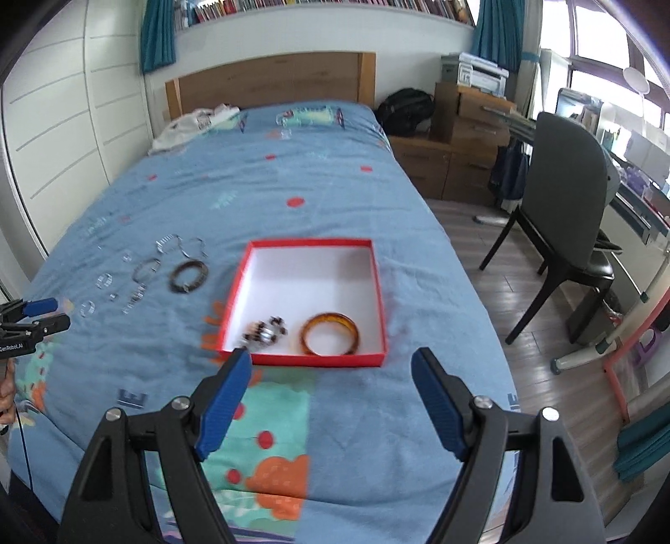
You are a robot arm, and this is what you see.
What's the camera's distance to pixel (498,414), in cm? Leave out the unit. 6.1
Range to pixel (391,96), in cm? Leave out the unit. 136.9
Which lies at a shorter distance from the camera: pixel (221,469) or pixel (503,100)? pixel (221,469)
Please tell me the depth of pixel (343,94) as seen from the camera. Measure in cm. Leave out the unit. 140.7
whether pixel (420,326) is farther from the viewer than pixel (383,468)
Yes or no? Yes.
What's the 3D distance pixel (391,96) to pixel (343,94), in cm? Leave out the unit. 32.3
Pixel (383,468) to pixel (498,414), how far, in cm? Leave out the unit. 21.3
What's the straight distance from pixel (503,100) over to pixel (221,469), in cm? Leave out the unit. 197.5
